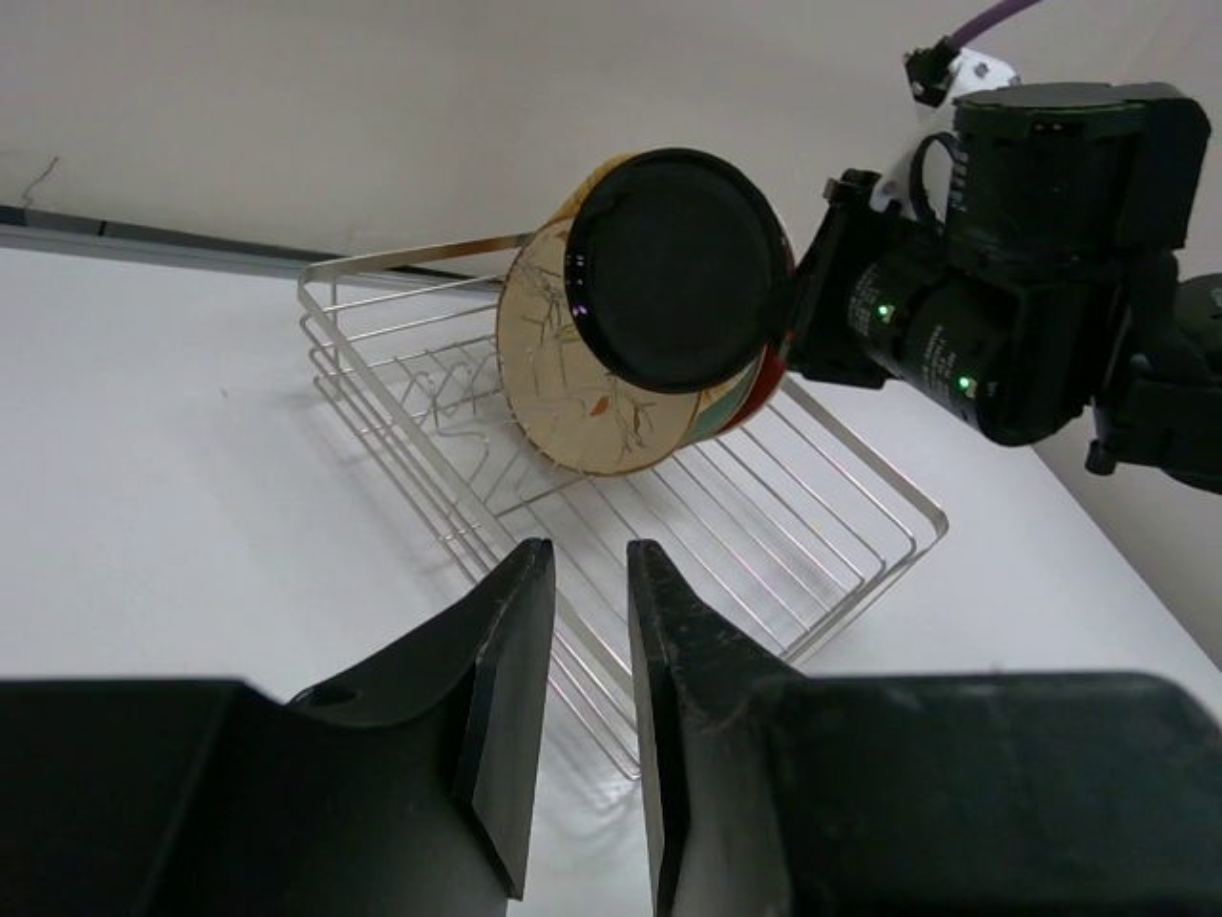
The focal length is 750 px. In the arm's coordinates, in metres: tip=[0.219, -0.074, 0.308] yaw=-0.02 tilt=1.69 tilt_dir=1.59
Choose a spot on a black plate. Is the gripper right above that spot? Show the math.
Black plate: at (676, 256)
Going straight down, the gripper lands: below the picture
Error right in the picture ≈ 0.075 m
Error up in the picture ≈ 0.329 m
Picture right, in the arm's axes = (cos(yaw), sin(yaw)) = (cos(-0.02), sin(-0.02)) = (1.000, -0.020)
Picture up, in the arm's axes = (-sin(yaw), cos(yaw)) = (0.020, 1.000)
Move = error right × picture right + error up × picture up = 0.075 × (1.000, -0.020) + 0.329 × (0.020, 1.000) = (0.082, 0.328) m
Goal = tip + move = (0.219, -0.074) + (0.082, 0.328) = (0.301, 0.254) m
Distance to move = √(0.082² + 0.328²) = 0.338 m
Lined up (within 0.02 m)? 0.338 ≥ 0.02, so no
